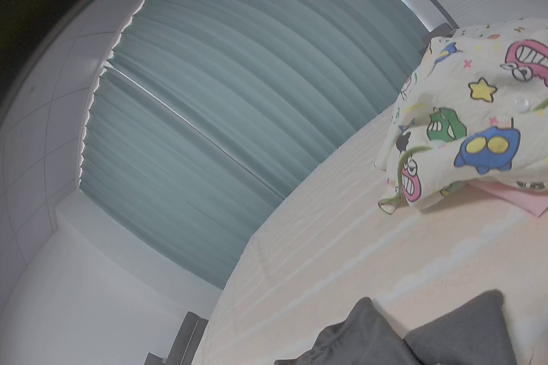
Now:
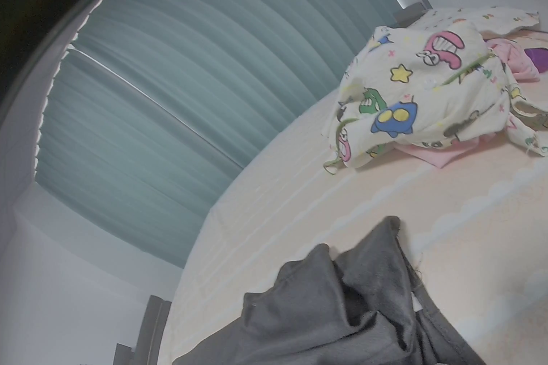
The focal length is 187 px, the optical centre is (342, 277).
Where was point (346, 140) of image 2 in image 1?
[415, 175]
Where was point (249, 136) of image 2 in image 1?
[288, 165]
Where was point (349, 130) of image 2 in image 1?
[419, 162]
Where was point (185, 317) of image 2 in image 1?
[216, 348]
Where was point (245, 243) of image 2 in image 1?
[284, 285]
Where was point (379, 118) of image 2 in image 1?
[466, 148]
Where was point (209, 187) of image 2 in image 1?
[251, 214]
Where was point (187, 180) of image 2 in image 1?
[230, 206]
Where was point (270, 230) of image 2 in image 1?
[313, 276]
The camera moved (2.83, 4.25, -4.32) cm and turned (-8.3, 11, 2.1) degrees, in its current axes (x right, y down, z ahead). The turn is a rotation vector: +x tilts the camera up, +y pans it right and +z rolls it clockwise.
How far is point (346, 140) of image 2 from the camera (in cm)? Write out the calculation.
In image 1: (415, 175)
Lens distortion: too large to triangulate
Depth by eye ≈ 18.1 cm
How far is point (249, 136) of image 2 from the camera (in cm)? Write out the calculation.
In image 1: (288, 165)
Lens distortion: too large to triangulate
Depth by eye ≈ 109.3 cm
